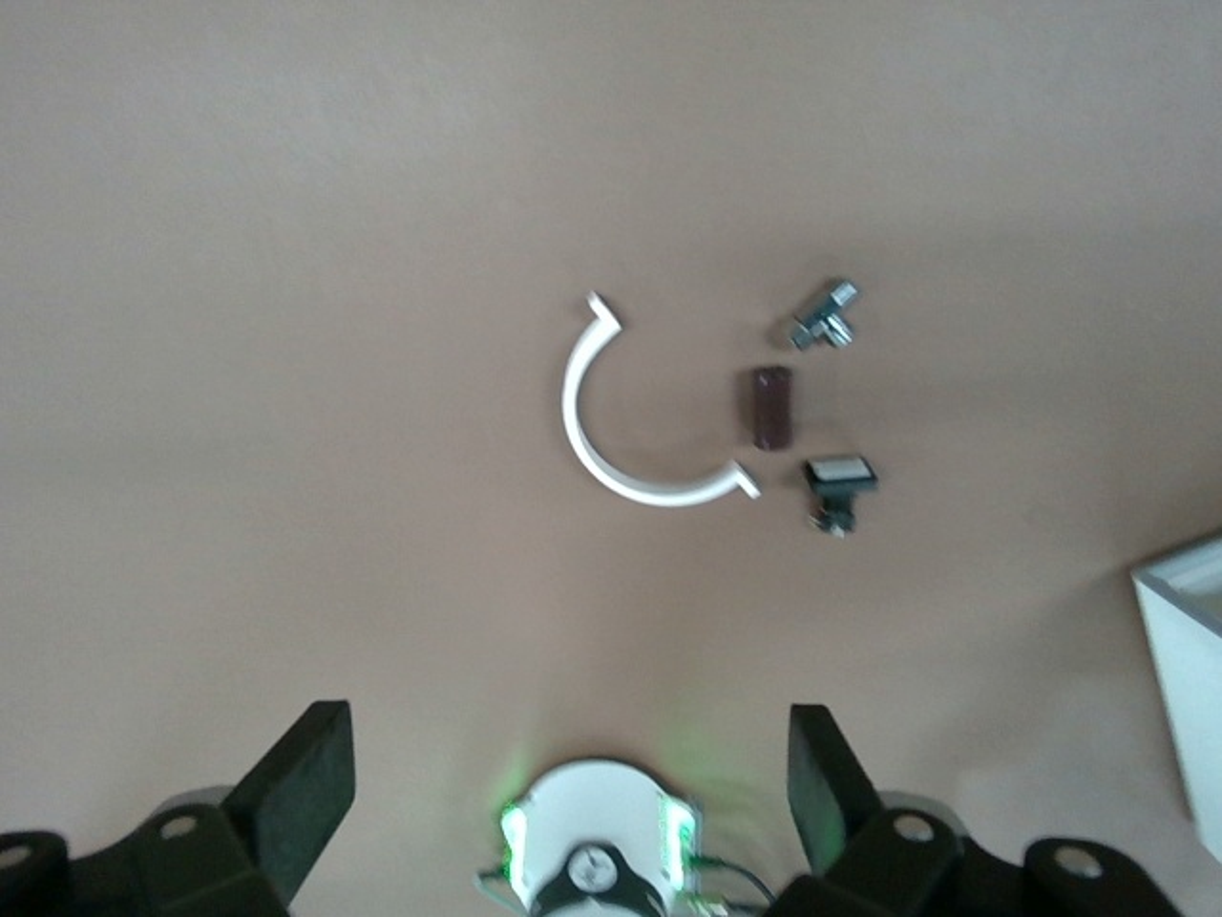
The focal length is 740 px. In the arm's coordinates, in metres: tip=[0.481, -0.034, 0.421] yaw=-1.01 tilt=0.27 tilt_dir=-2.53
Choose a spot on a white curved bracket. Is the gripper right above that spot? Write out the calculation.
White curved bracket: pixel (655, 495)
Where the gripper would land: (594, 353)
Gap right in the image ~ 0.046 m
Gap up in the image ~ -0.115 m
Image right, in the arm's axes = (cos(yaw), sin(yaw)) = (cos(-1.01), sin(-1.01)) = (0.532, -0.847)
Image up, in the arm's axes = (-sin(yaw), cos(yaw)) = (0.847, 0.532)
Move = gap right * image right + gap up * image up = 0.046 * (0.532, -0.847) + (-0.115) * (0.847, 0.532) = (-0.073, -0.100) m
Goal = tip + move = (0.481, -0.034) + (-0.073, -0.100) = (0.408, -0.134) m
Distance to move = sqrt((-0.073)**2 + (-0.100)**2) = 0.124 m
Lined up (within 0.02 m)? 0.124 >= 0.02, so no
